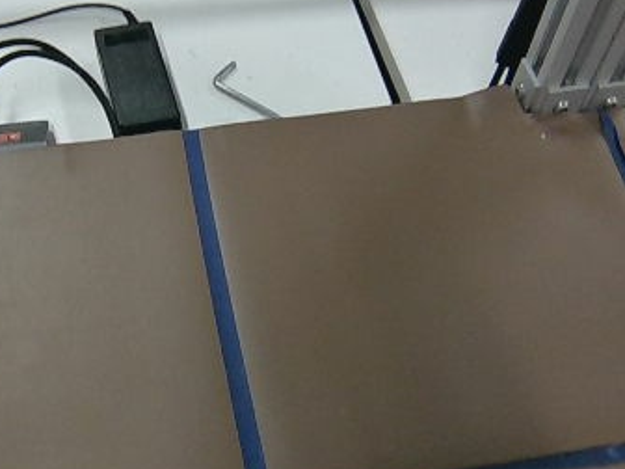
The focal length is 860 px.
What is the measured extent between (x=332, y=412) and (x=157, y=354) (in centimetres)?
8.9

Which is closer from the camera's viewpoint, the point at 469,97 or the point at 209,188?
the point at 209,188

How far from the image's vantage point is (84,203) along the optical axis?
1.489 feet

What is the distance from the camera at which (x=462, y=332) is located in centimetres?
44.0

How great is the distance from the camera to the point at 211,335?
0.424 metres

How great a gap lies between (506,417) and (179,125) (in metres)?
0.243

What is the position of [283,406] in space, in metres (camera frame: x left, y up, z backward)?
(0.014, -0.082, -0.411)

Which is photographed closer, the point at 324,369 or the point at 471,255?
the point at 324,369

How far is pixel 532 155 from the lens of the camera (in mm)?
498

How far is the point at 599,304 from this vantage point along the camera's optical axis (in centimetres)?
45.6

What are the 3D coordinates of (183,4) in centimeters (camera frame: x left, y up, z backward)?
(9.7, 17.3, -63.7)

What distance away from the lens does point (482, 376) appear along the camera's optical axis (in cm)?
43.1

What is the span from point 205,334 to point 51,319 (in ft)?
0.255

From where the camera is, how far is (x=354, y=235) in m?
0.461

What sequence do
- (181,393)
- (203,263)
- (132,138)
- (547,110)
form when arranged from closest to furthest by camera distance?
(181,393), (203,263), (132,138), (547,110)

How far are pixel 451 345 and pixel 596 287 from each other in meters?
0.085

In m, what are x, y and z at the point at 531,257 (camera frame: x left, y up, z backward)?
(-0.113, -0.012, -0.466)

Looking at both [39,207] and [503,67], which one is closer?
[39,207]

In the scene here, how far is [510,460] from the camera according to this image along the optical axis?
1.350 feet

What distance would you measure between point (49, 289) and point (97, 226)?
0.043 meters

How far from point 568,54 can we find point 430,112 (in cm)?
7.9

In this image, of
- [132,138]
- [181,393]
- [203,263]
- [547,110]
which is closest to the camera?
[181,393]

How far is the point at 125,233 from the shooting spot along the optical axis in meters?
0.447
